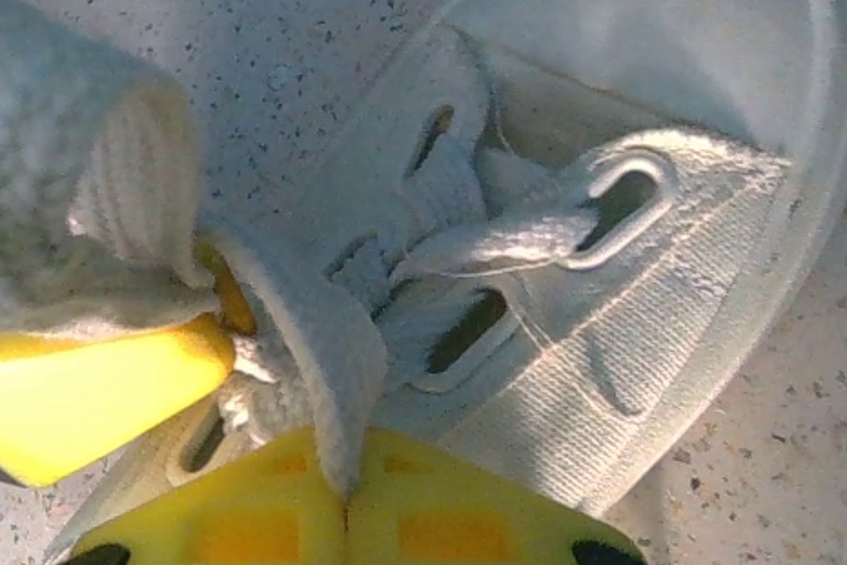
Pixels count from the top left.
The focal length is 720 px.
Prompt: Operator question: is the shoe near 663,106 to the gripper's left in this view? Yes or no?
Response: no

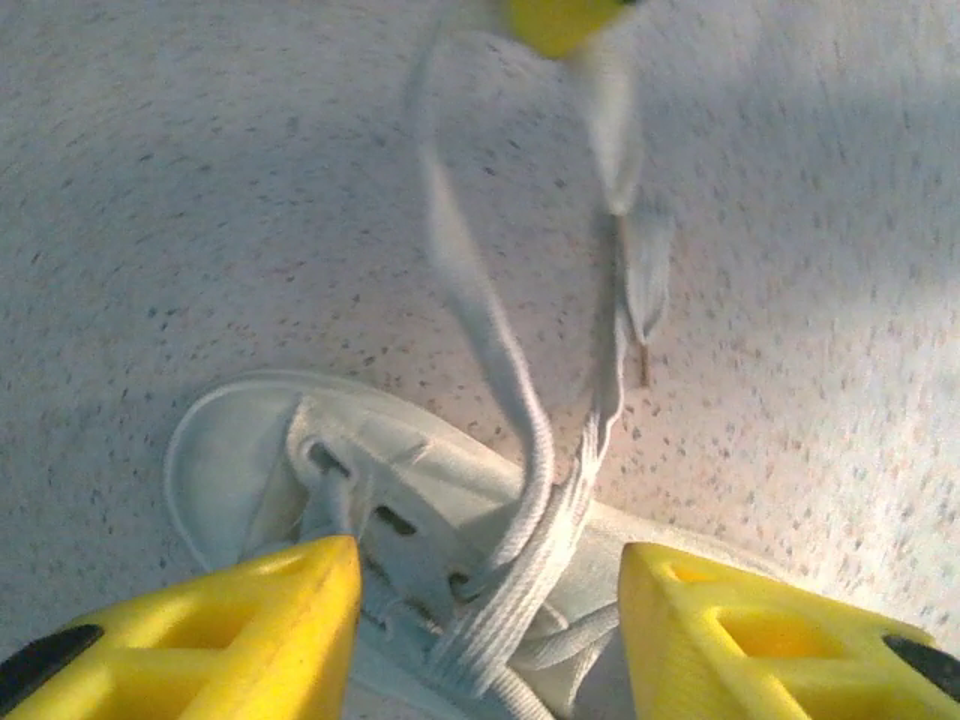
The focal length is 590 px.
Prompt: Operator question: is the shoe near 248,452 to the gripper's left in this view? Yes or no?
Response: yes

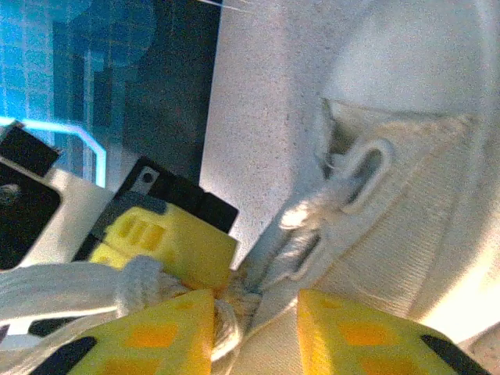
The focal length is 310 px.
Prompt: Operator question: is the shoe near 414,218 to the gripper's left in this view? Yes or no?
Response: no

